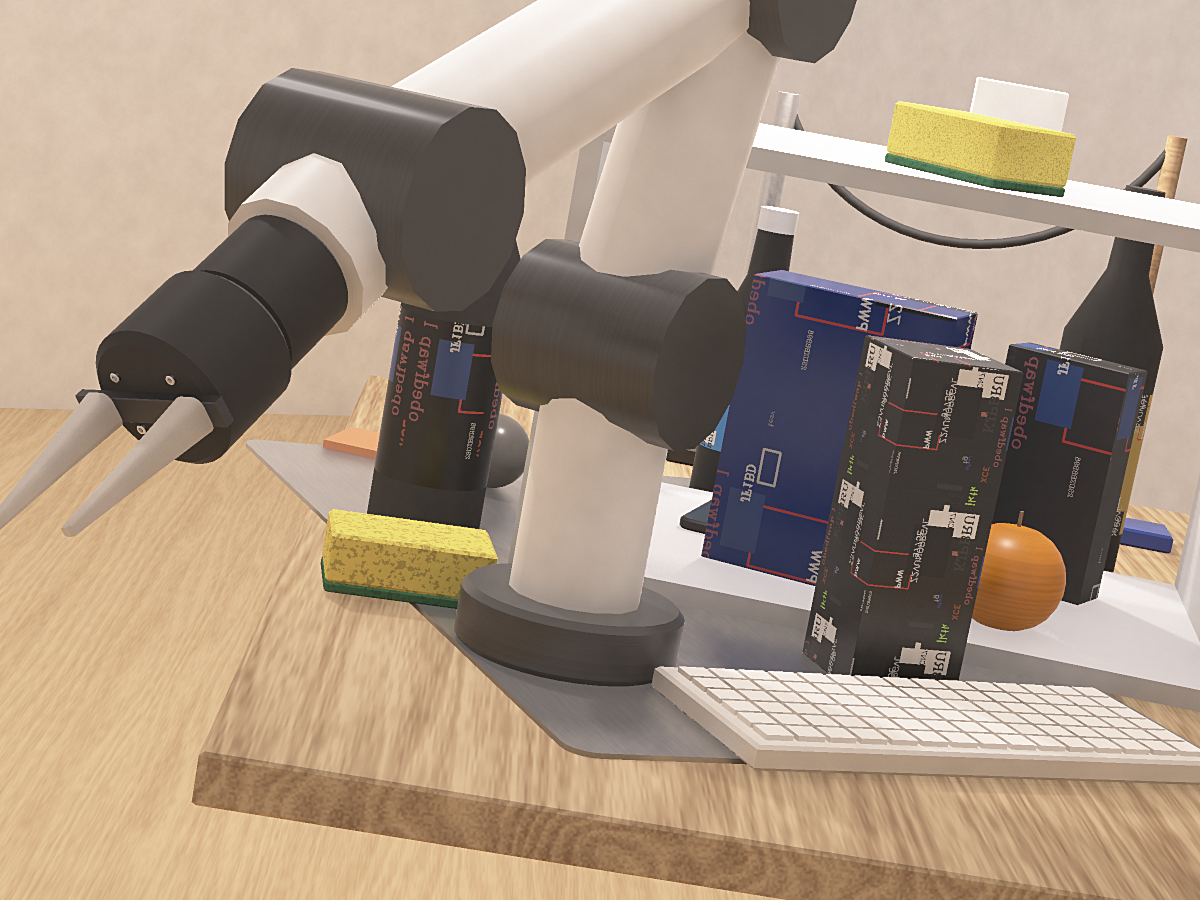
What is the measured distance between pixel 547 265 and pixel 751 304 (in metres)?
0.29

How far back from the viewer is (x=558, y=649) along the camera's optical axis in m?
1.36

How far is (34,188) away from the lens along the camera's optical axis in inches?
186.25

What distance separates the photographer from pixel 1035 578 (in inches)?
62.07

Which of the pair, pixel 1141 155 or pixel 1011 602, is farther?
pixel 1141 155

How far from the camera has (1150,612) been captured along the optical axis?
1.74m

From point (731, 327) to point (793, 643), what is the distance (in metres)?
0.25

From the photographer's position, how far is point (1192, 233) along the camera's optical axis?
59.11 inches

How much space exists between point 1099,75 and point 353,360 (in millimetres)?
1681

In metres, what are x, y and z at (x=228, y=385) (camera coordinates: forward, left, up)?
(1.065, 0.160, 0.028)

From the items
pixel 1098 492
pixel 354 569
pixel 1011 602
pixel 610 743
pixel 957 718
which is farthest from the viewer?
pixel 1098 492

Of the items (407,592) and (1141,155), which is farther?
(1141,155)

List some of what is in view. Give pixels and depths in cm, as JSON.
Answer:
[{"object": "box", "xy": [1069, 455], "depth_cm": 171.9}, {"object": "keyboard", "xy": [926, 727], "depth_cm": 134.3}]

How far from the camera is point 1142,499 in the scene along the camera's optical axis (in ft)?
15.39

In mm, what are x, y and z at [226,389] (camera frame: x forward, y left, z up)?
(1064, 161, 26)

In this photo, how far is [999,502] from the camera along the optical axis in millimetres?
1749

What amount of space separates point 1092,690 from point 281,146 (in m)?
0.62

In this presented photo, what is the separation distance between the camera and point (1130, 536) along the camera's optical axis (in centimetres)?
205.9
